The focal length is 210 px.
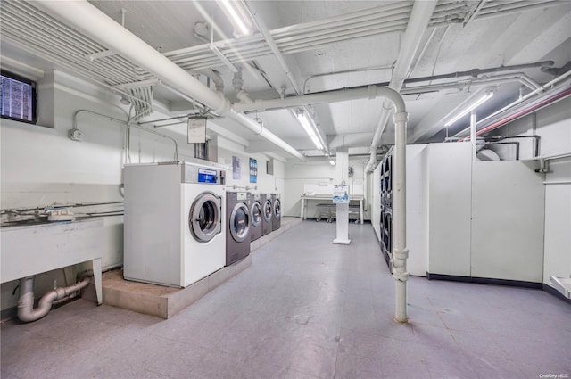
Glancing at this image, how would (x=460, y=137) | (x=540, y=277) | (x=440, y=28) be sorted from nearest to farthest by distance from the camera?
(x=440, y=28)
(x=540, y=277)
(x=460, y=137)

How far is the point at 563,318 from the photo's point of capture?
6.79 feet

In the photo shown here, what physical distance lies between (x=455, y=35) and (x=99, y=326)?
431 centimetres

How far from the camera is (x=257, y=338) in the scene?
178 centimetres

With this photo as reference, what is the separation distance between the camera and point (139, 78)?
2.07 meters

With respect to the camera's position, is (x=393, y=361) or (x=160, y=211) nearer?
(x=393, y=361)

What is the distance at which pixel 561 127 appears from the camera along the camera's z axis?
103 inches

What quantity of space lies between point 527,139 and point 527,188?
1.03 meters

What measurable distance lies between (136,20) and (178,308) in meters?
2.72

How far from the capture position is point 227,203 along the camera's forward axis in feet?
10.3

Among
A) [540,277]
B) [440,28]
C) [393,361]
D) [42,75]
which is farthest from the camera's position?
[540,277]

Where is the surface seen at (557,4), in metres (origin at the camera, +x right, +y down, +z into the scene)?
(1.73, -1.18, 1.34)

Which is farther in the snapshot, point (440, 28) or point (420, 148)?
point (420, 148)

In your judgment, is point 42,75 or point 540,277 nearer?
point 42,75

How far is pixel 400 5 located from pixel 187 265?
285 centimetres

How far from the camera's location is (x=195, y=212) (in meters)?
2.39

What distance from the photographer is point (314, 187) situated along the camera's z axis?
8945 mm

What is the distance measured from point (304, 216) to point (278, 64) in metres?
7.33

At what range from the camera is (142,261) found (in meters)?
2.40

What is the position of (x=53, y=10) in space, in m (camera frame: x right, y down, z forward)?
(-1.21, -0.94, 1.10)

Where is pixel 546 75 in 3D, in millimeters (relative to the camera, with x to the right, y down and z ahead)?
(3137, -1373, 2533)

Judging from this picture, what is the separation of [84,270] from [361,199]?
787cm

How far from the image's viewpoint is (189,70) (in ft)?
7.11
